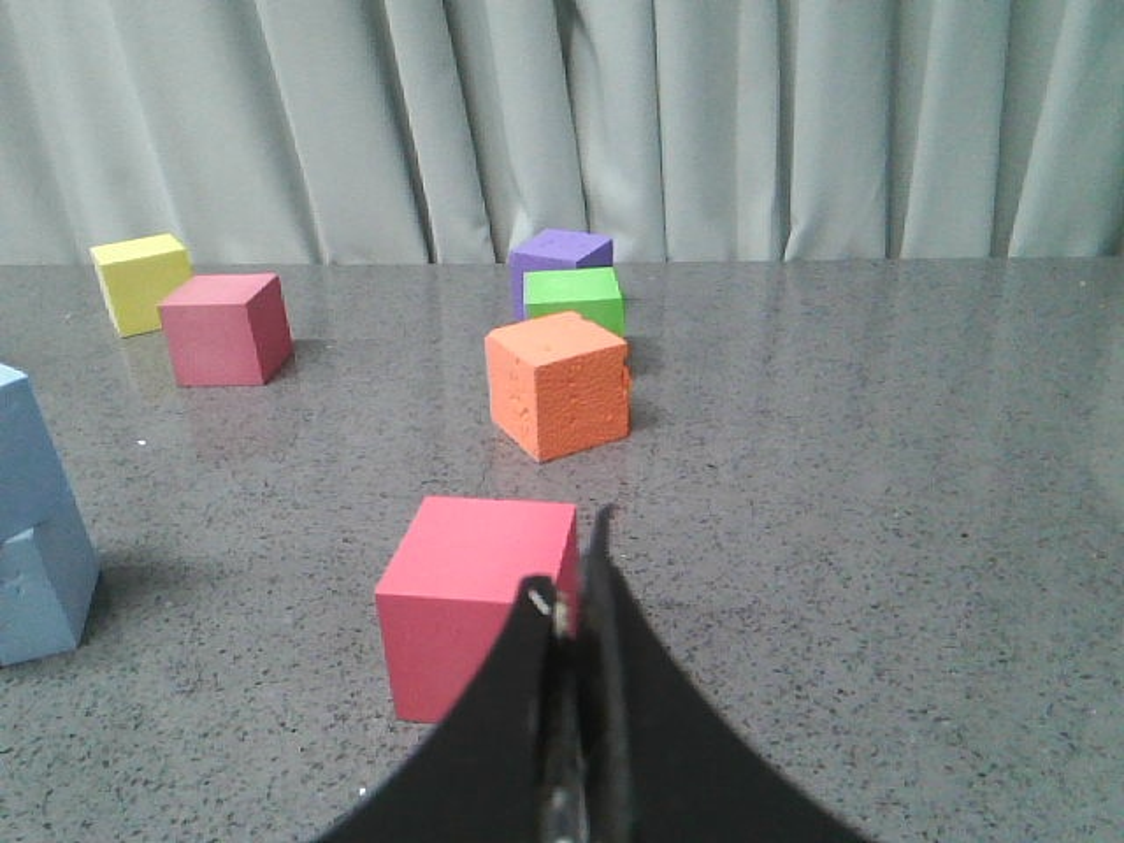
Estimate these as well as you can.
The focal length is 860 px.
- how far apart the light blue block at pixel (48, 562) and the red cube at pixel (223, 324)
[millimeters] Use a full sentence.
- The actual distance between the light blue block at pixel (48, 562) and the red cube at pixel (223, 324) is close to 247 millimeters.
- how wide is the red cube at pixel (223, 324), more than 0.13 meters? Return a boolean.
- False
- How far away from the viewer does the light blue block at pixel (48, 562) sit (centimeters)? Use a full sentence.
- The estimated depth of the light blue block at pixel (48, 562) from the camera is 35.4 centimeters.
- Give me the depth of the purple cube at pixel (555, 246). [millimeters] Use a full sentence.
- From the viewpoint of this photo, the purple cube at pixel (555, 246) is 650 millimeters away.
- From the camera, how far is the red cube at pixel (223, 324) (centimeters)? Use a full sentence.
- From the viewpoint of this photo, the red cube at pixel (223, 324) is 57.2 centimeters away.
